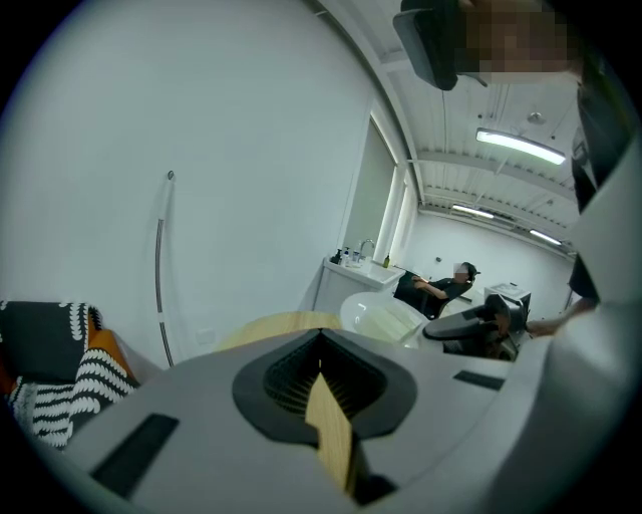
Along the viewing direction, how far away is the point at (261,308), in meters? about 0.862 m
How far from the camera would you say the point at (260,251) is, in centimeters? about 76.2 cm
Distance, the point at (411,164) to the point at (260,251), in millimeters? about 3363 mm
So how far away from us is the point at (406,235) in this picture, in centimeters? about 378.1 cm
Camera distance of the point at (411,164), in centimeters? about 253.5 cm
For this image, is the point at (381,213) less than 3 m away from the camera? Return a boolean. true
